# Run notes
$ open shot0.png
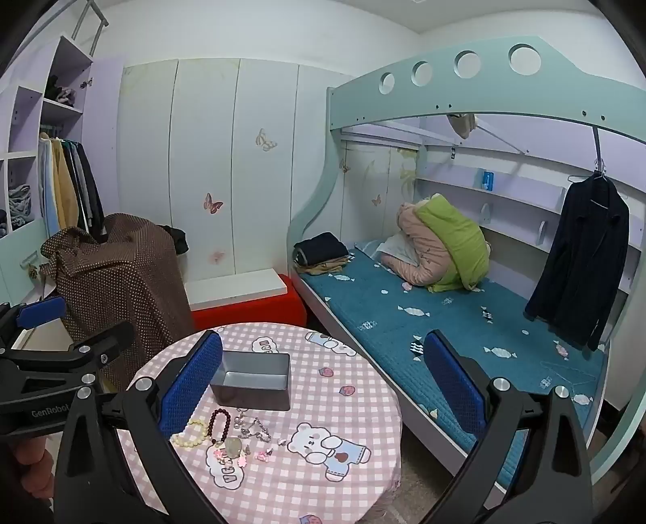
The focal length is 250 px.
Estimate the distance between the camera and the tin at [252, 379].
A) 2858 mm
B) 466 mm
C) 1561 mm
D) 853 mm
B)
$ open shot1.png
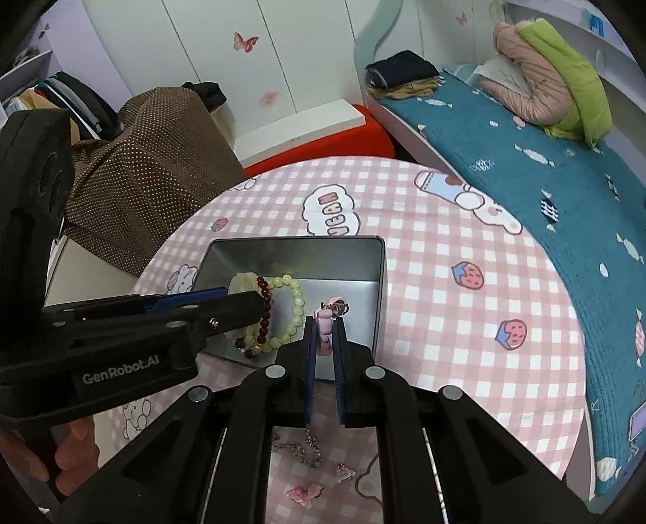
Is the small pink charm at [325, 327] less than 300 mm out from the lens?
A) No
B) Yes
B)
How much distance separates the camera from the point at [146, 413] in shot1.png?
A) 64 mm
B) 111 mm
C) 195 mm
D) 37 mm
C)
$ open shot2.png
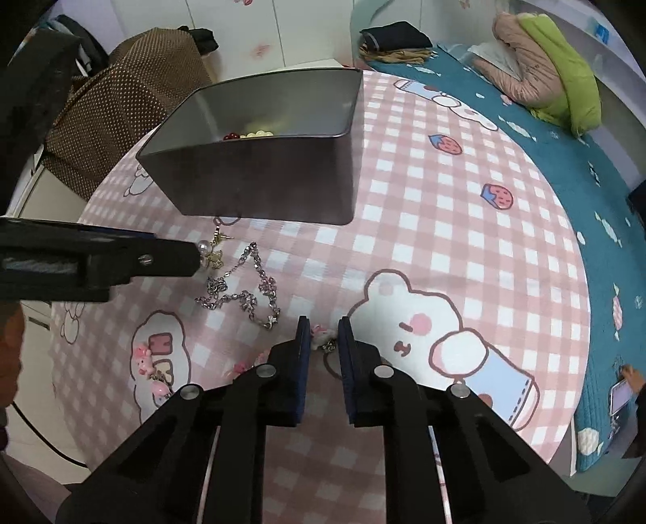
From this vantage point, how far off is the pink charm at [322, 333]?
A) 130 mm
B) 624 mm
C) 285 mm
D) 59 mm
A)
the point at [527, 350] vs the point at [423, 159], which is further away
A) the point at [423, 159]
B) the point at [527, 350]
A)
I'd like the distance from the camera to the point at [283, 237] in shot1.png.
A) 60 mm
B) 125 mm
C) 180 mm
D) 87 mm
C)
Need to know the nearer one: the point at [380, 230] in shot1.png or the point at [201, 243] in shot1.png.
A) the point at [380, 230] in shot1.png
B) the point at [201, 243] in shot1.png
A)
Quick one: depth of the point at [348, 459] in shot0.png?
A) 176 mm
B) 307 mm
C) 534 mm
B)
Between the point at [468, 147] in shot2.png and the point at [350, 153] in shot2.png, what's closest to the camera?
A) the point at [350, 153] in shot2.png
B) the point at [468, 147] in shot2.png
A)
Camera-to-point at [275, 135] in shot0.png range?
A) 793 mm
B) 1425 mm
B)
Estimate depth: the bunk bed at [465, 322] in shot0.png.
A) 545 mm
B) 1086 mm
B)
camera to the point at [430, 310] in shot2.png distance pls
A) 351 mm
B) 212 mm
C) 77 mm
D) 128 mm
D)
